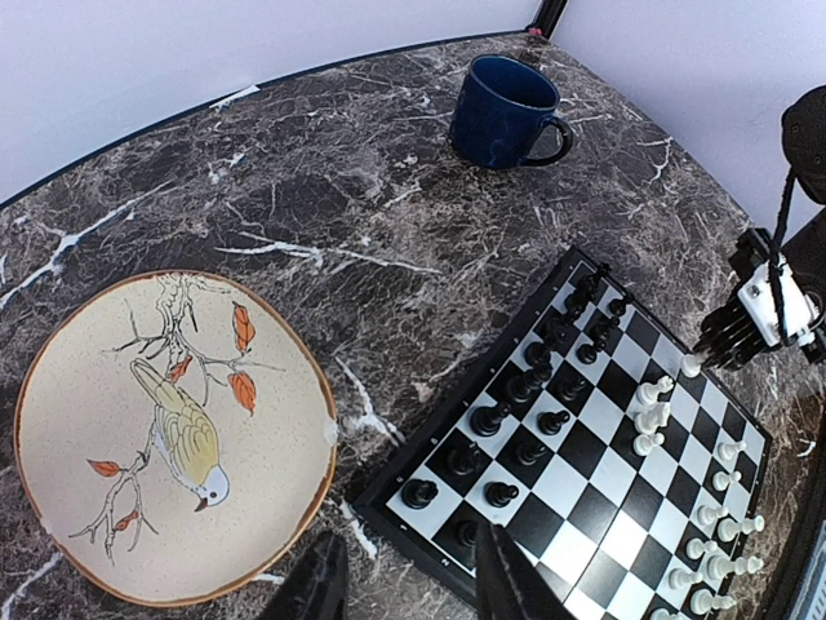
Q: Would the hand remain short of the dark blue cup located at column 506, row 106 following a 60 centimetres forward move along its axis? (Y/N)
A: N
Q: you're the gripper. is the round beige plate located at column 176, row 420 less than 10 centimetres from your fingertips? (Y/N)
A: N
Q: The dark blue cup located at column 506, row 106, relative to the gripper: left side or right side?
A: right
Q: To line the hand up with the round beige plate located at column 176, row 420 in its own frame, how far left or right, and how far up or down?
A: 13.7 centimetres to the left, 6.7 centimetres down
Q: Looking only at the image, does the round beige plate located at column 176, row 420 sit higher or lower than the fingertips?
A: higher
